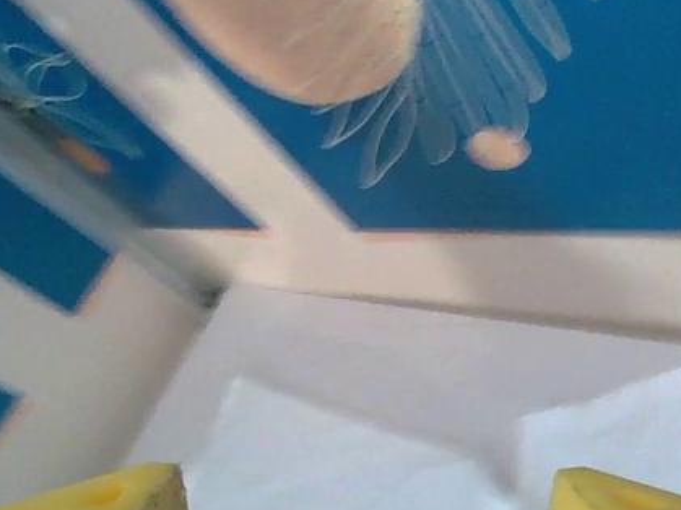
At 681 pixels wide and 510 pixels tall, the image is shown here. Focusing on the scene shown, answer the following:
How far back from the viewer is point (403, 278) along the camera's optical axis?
60.5cm

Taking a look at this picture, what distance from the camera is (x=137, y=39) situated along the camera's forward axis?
0.458m

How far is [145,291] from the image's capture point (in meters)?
0.870

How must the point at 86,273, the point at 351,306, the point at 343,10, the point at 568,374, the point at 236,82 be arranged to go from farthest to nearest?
the point at 86,273 → the point at 351,306 → the point at 568,374 → the point at 236,82 → the point at 343,10

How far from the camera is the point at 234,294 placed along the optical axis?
2.777 feet

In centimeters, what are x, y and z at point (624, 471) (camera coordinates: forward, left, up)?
(43.5, -19.8, -15.1)

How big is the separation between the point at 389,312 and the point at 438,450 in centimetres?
16.9

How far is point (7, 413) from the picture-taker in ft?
2.463

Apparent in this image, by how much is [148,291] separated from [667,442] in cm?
66.3

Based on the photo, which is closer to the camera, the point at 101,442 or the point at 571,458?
the point at 571,458

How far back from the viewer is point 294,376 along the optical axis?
2.261 feet

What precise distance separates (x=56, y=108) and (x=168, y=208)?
0.160m

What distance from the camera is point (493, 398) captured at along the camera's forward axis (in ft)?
1.736

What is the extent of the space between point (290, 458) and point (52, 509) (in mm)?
573

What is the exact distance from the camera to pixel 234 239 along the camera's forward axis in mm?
716

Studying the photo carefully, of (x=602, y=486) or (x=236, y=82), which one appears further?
(x=236, y=82)

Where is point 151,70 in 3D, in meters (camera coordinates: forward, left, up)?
(0.484, 0.141, 0.138)

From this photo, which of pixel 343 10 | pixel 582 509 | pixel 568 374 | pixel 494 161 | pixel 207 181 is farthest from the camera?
pixel 207 181

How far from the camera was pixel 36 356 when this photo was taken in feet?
2.536

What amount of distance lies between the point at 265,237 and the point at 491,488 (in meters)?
0.334

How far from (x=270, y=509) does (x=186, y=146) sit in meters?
0.345

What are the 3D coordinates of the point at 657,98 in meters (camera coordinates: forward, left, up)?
(0.297, -0.150, 0.074)

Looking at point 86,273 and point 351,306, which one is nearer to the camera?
point 351,306
